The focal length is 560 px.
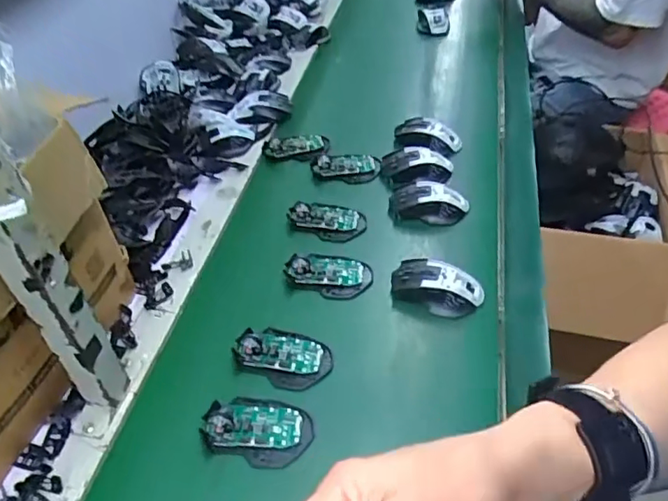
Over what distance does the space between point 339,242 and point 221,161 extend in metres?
0.289

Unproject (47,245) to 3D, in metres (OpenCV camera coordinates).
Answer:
(-0.246, -0.004, 0.477)

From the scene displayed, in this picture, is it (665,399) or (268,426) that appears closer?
(665,399)

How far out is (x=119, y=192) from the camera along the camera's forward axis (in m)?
0.859

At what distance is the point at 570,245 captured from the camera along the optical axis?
3.160 ft

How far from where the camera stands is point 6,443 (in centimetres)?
58.0

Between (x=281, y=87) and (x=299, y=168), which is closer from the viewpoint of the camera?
(x=299, y=168)

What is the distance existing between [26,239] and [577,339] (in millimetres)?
854

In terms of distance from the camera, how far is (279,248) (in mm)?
799

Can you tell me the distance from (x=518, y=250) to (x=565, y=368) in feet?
1.036

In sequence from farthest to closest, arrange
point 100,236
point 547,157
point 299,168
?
point 547,157 > point 299,168 > point 100,236

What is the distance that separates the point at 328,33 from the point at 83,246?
0.863 meters

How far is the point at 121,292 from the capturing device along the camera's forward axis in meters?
0.734

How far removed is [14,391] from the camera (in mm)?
548

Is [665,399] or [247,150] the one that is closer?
[665,399]

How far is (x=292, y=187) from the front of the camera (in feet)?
2.913

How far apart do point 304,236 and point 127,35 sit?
2.155 ft

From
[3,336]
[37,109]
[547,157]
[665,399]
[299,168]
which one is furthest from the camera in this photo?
[547,157]

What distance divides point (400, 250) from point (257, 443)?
13.11 inches

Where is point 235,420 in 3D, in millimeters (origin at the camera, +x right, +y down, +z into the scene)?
(-105, 181, 591)

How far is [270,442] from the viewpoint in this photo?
1.893 ft

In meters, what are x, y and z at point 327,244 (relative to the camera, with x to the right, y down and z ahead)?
(-0.010, -0.009, 0.796)

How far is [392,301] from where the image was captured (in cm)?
71.0
